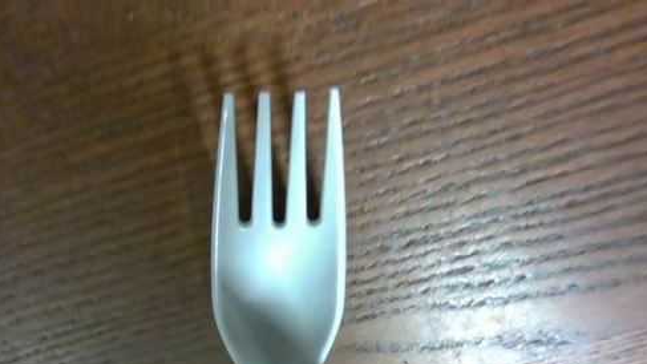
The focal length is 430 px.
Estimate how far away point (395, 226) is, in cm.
8.5
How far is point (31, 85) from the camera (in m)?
0.07
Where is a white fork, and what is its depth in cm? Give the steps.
Location: (278, 261)
Opposite edges: (211, 282), (344, 282)
Apparent size = 344 - 211 = 133 px
Physical size ~ 2.6 cm
Depth = focal length * physical size / apparent size = 430 * 2.6 / 133 = 8.4 cm
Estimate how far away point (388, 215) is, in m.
0.09
